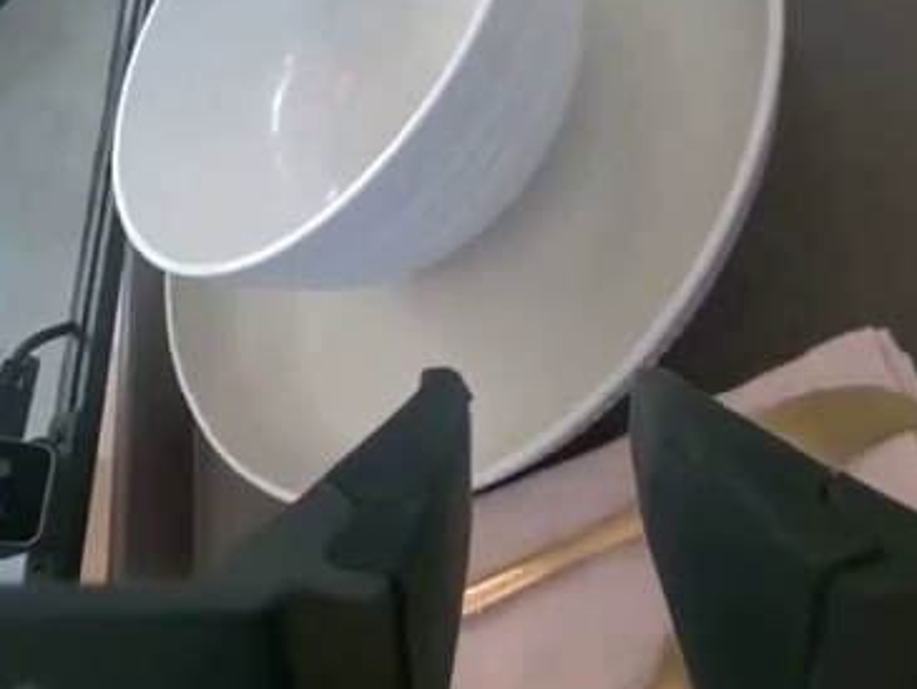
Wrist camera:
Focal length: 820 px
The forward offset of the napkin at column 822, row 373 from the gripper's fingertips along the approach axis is 2.0in.
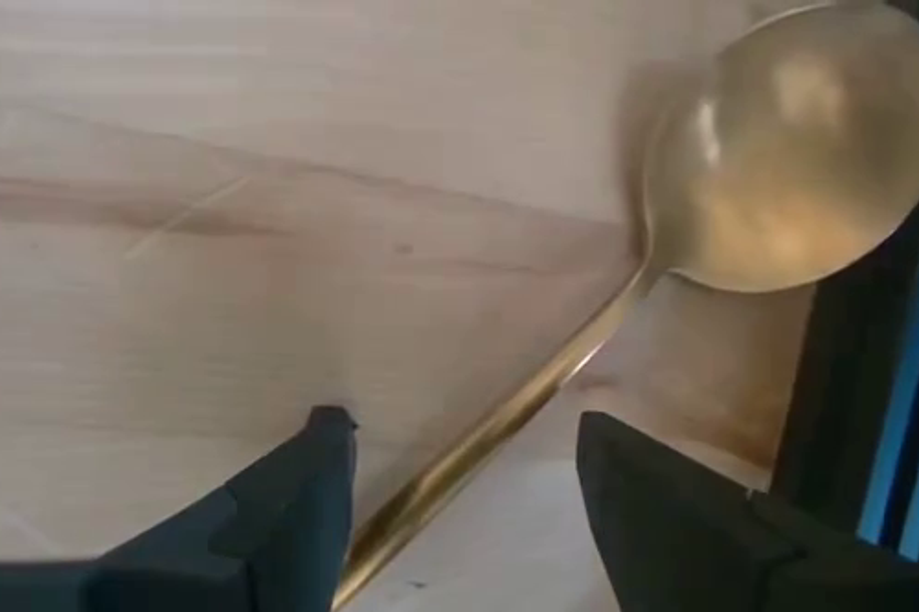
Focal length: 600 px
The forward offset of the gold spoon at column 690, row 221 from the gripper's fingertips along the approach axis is 0.3in.
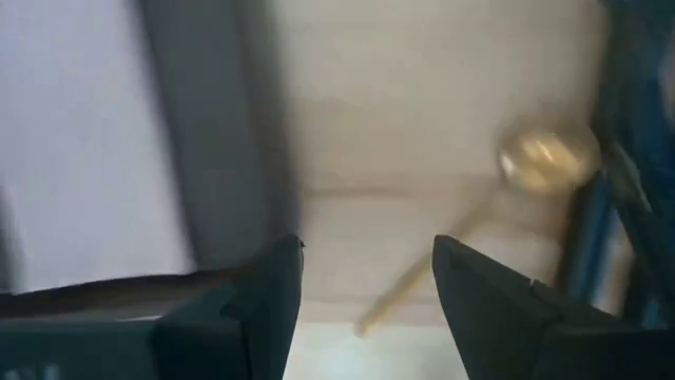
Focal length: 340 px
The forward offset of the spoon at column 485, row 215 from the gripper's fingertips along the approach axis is 4.8in.
